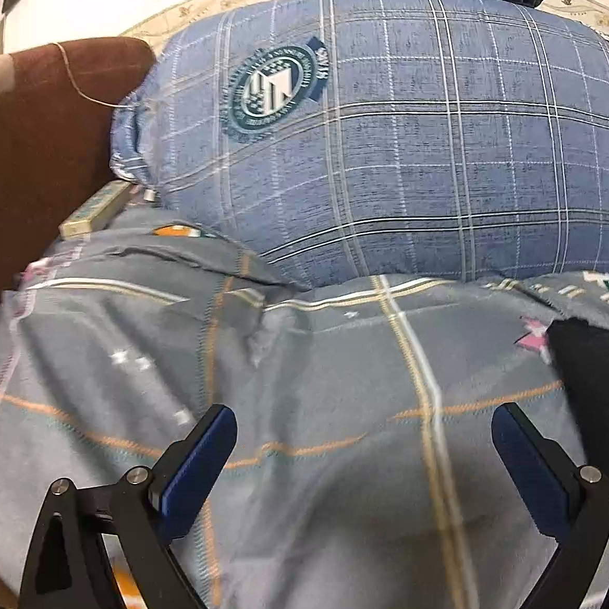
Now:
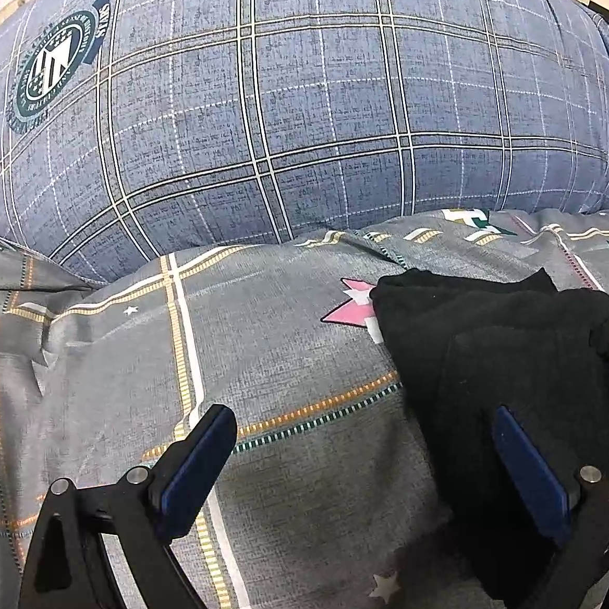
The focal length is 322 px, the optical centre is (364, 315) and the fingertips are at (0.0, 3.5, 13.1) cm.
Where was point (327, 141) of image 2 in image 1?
[512, 209]
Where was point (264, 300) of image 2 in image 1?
[468, 323]
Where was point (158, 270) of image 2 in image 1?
[370, 286]
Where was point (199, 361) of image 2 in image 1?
[428, 360]
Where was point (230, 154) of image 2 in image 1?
[442, 208]
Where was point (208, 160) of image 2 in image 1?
[425, 209]
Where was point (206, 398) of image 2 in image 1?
[436, 385]
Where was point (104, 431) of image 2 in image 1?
[338, 401]
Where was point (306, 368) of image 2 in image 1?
[505, 372]
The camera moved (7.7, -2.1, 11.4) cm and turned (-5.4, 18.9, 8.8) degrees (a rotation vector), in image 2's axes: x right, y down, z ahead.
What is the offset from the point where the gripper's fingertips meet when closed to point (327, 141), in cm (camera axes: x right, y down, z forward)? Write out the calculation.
Match in image 1: (512, 209)
Lens distortion: too large to triangulate
Depth by eye ≈ 29.1 cm
Right of the camera ≈ -3.8 cm
Down from the camera ≈ -17.7 cm
From the fingertips = (right, down, depth) − fingertips = (-3.8, -17.7, 29.1) − (0.0, 3.5, 13.1) = (-3.8, -21.2, 16.0) cm
Is that point where the fingertips would close? no
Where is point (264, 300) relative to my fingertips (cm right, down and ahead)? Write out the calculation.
Match in image 1: (468, 323)
Lens distortion: too large to triangulate
Depth by eye ≈ 24.7 cm
Right of the camera ≈ -8.0 cm
Down from the camera ≈ -1.2 cm
From the fingertips = (right, down, depth) − fingertips = (-8.0, -1.2, 24.7) − (0.0, 3.5, 13.1) = (-8.0, -4.7, 11.6) cm
Is that point where the fingertips would close? no
